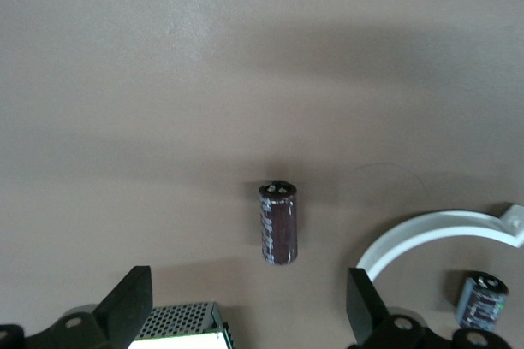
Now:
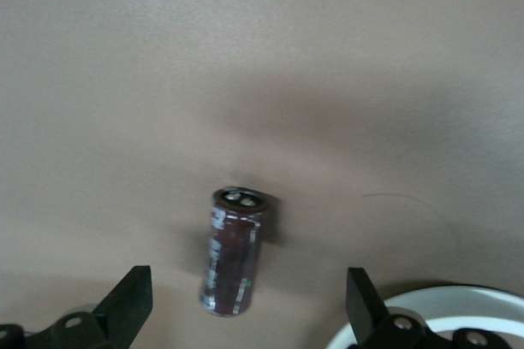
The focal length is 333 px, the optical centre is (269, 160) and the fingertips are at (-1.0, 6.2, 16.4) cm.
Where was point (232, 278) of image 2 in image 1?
[283, 240]
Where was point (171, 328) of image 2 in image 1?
[246, 283]
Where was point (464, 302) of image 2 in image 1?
[435, 222]
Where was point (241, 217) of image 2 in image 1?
[280, 201]
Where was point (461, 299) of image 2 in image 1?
[433, 221]
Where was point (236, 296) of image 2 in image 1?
[288, 251]
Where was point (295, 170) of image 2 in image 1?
[308, 162]
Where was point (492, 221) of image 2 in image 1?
[443, 167]
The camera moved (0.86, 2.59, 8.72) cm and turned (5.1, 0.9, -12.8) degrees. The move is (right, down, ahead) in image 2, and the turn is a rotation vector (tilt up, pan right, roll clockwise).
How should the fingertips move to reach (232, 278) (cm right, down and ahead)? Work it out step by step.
In image 1: (283, 240)
Lens distortion: small
Corrected for the turn = (283, 240) rotated by (-5.1, -0.9, 12.8) degrees = (256, 272)
Parallax in x = 256 - 232 = 24 px
Pixels from centre = 256 - 269 = -13 px
Depth = (focal length * move right - pixels from centre * move ahead) / parallax = (333 * 0.86 - (-13) * 8.72) / 24 = (286.38 - (-113.36)) / 24 = 399.74 / 24 = 16.7 cm
Right of the camera = (x - centre x) * depth / focal length = (232 - 269) * 16.7 / 333 = -1.9 cm
Down from the camera = (y - centre y) * depth / focal length = (278 - 160) * 16.7 / 333 = 5.9 cm
From the fingertips = (right, down, depth) - fingertips = (-1.9, 5.9, 16.7) - (-1.0, 6.2, 16.4) = (-0.9, -0.3, 0.3) cm
If I closed now, would that point be between the fingertips? yes
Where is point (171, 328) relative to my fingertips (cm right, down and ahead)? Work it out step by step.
In image 1: (246, 283)
Lens distortion: small
Corrected for the turn = (246, 283) rotated by (-5.1, -0.9, 12.8) degrees = (209, 309)
Parallax in x = 209 - 171 = 38 px
Pixels from centre = 209 - 269 = -60 px
Depth = (focal length * move right - pixels from centre * move ahead) / parallax = (333 * 0.86 - (-60) * 8.72) / 38 = (286.38 - (-523.2)) / 38 = 809.58 / 38 = 21.3 cm
Right of the camera ≈ -6.4 cm
Down from the camera ≈ 10.9 cm
From the fingertips = (right, down, depth) - fingertips = (-6.4, 10.9, 21.3) - (-1.0, 6.2, 16.4) = (-5.4, 4.7, 4.9) cm
If I closed now, would that point be between the fingertips? no
